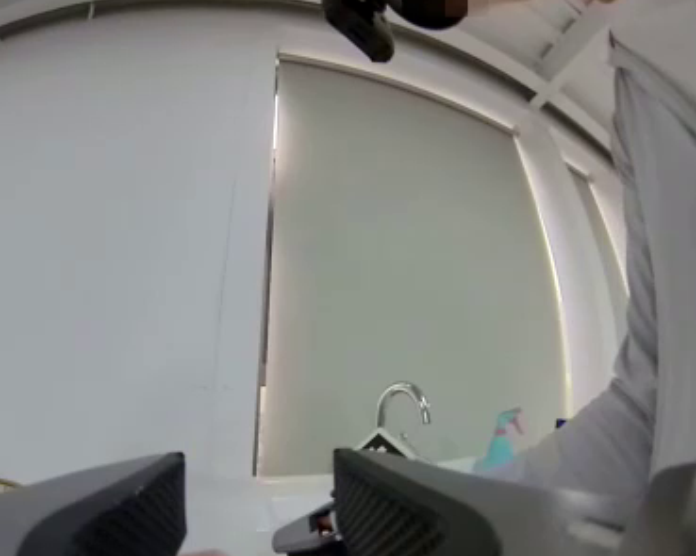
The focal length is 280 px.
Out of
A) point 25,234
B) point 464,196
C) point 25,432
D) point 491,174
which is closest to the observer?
point 25,432

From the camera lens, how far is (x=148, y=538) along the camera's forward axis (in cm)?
4.4

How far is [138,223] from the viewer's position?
23.36 inches

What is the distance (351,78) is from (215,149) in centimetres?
102.8

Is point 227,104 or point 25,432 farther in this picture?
point 227,104

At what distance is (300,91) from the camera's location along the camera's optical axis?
1.24 meters

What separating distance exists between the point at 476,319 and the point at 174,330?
42.75 inches

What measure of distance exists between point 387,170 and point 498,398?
1.03 metres

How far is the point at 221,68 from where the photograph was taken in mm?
927

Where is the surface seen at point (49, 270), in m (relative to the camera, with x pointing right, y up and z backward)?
(-0.714, 0.047, -0.454)

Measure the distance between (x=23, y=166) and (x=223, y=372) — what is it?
0.93 meters

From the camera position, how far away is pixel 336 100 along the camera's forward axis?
1.29m

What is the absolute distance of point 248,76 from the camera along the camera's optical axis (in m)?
0.95

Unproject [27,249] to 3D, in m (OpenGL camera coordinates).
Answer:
(-0.804, 0.112, -0.439)

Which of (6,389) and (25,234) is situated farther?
(25,234)

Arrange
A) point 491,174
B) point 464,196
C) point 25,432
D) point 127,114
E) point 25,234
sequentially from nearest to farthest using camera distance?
point 25,432
point 25,234
point 127,114
point 464,196
point 491,174

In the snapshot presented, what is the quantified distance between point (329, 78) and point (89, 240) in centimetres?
135.9

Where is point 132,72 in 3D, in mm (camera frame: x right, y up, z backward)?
(-744, 842, -780)

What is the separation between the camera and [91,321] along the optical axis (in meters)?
0.46

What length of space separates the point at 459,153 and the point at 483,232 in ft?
1.52

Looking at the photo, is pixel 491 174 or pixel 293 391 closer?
pixel 293 391

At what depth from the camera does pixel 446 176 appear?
4.519ft

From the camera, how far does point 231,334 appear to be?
0.59 m
